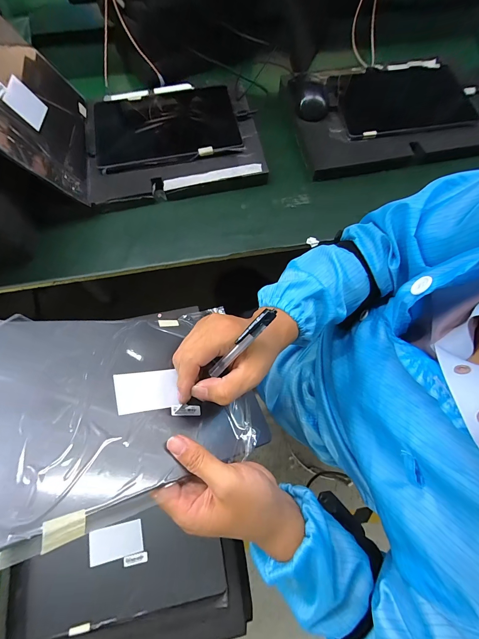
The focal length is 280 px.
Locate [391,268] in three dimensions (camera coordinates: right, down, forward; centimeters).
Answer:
(19.8, -6.5, 36.1)

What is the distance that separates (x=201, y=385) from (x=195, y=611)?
1.002ft

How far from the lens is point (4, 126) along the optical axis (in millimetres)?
379

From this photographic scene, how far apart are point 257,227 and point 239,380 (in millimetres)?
308

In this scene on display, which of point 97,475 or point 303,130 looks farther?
point 303,130

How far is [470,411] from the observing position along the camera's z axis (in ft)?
0.64

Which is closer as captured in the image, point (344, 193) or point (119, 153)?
point (344, 193)

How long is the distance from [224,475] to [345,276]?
0.27m

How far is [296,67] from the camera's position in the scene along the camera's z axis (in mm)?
822

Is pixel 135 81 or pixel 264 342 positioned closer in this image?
pixel 264 342

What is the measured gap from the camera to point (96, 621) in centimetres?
34.7

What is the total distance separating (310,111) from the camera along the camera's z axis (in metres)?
0.53

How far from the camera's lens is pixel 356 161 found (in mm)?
492

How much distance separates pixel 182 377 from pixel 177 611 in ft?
1.03

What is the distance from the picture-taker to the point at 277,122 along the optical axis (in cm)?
52.4

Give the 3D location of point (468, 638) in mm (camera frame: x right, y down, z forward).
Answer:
(132, 184, 157)

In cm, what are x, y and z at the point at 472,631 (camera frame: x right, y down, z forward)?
(13.4, 17.9, 15.6)

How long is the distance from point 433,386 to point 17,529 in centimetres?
32.4

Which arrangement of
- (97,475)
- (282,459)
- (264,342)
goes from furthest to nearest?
(282,459)
(264,342)
(97,475)

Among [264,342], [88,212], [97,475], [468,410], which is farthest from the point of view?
[88,212]

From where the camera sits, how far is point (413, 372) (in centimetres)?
26.5

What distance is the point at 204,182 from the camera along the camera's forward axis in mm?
488

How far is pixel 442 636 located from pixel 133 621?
1.125 ft
